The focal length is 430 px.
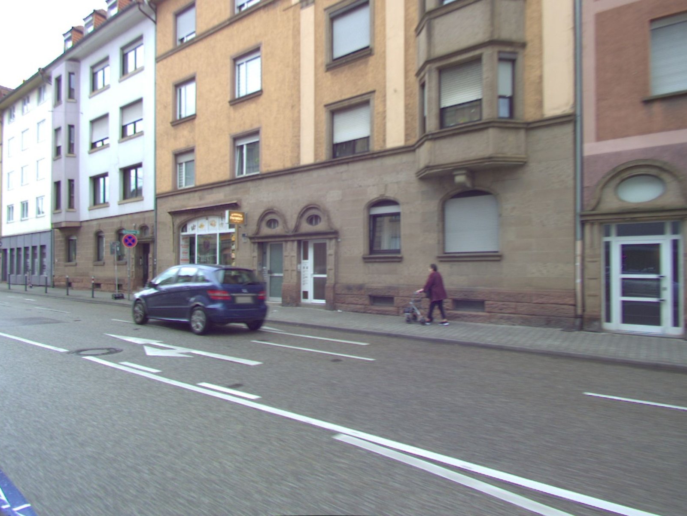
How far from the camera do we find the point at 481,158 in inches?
427

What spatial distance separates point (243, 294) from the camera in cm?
865

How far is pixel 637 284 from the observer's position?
982 cm

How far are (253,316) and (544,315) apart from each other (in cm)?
699

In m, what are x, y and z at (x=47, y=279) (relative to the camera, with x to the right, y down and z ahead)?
(-20.12, 1.42, 28.35)

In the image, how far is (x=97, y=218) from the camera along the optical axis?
24.2 metres

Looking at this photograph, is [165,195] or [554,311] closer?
[554,311]

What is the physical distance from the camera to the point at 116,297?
19.4m

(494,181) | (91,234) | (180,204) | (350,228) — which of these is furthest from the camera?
(91,234)

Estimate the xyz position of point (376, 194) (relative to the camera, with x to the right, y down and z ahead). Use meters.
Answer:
(1.03, -1.94, 13.50)

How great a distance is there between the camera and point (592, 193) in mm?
10060

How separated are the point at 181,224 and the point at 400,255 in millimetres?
11549

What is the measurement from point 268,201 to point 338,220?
3.43 meters

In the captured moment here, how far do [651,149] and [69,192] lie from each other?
28.5m

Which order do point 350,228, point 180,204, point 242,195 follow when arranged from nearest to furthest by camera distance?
point 350,228 → point 242,195 → point 180,204

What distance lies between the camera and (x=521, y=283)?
10995 millimetres

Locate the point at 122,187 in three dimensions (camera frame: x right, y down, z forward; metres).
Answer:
(-12.11, -3.73, 22.93)

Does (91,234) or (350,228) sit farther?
(91,234)

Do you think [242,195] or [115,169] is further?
[115,169]

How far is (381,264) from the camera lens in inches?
526

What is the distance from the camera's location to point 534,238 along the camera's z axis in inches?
426

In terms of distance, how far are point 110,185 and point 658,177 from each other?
79.2 ft

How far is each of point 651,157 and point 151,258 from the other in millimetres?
19734
